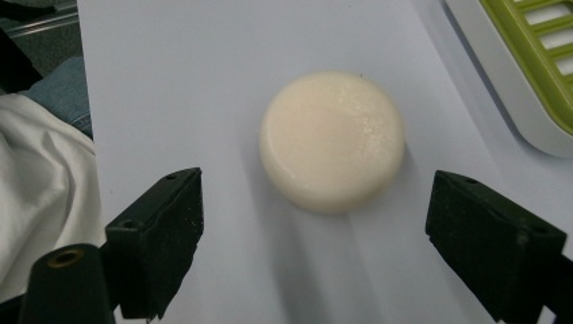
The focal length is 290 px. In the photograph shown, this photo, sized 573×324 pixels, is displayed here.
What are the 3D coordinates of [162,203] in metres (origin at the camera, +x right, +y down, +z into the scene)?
(-0.031, 0.010, 0.073)

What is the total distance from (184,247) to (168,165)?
9.0cm

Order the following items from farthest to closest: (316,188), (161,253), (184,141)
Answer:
(184,141), (316,188), (161,253)

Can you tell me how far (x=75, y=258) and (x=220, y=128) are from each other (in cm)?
11.3

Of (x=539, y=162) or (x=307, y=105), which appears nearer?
(x=307, y=105)

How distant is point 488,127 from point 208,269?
0.542 ft

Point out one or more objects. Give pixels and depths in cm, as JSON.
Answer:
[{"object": "round cream soap bar", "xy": [334, 142], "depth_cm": 12.1}, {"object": "green soap dish", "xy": [537, 61], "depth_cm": 13.1}]

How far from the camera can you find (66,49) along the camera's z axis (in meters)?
0.829

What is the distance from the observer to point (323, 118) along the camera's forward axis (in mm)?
125

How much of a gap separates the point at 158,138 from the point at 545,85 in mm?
192

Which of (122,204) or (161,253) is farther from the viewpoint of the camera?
(122,204)

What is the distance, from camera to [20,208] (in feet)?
0.699

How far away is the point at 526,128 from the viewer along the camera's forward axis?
143mm

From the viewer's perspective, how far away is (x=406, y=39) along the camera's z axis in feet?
0.585

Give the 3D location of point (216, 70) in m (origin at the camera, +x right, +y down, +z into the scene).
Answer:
(-0.042, -0.055, 0.178)

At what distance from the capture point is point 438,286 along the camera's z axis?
13.7cm

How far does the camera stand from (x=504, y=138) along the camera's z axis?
0.157 m

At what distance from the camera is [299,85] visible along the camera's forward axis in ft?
0.434
